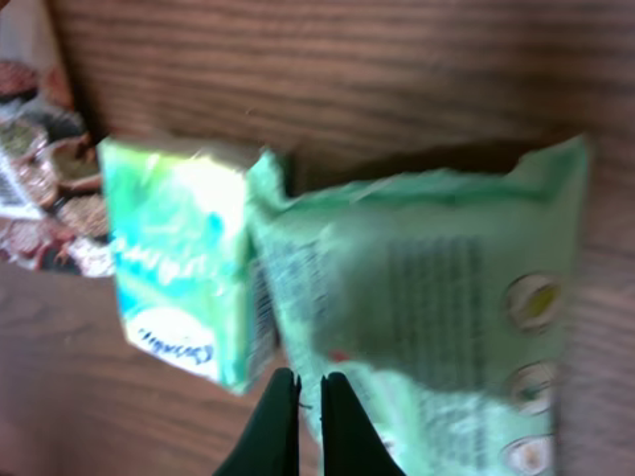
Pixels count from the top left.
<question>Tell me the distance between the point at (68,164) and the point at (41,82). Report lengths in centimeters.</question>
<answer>around 2.8cm</answer>
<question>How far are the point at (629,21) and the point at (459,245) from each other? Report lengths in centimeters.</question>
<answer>around 5.6cm</answer>
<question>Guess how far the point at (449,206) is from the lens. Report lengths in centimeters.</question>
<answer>around 8.7cm</answer>
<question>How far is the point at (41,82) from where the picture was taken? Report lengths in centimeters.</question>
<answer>around 14.2cm</answer>
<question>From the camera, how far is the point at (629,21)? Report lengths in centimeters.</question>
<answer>around 8.3cm</answer>
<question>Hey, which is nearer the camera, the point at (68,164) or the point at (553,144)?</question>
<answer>the point at (553,144)</answer>
